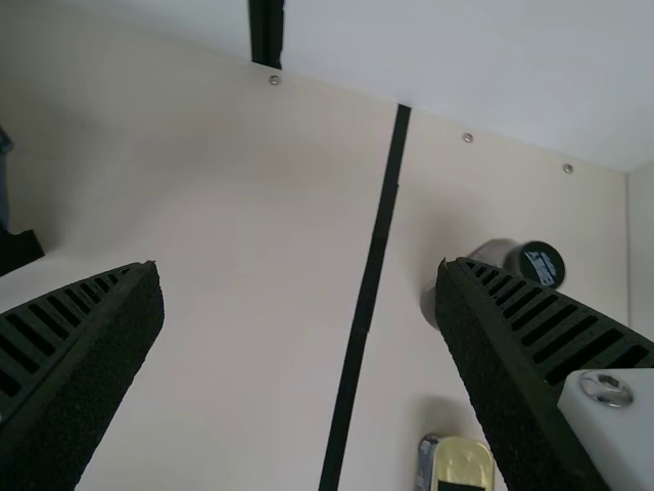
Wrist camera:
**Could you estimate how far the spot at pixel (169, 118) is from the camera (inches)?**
Its depth is about 18.2 in.

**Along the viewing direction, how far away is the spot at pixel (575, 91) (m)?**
About 0.435 m.

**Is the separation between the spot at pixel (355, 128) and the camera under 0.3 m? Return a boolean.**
False

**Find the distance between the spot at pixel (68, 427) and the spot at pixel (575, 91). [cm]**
I'd say 52.3 cm.

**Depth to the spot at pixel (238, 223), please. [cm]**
About 43.6 cm.

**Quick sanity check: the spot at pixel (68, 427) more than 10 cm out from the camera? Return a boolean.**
False

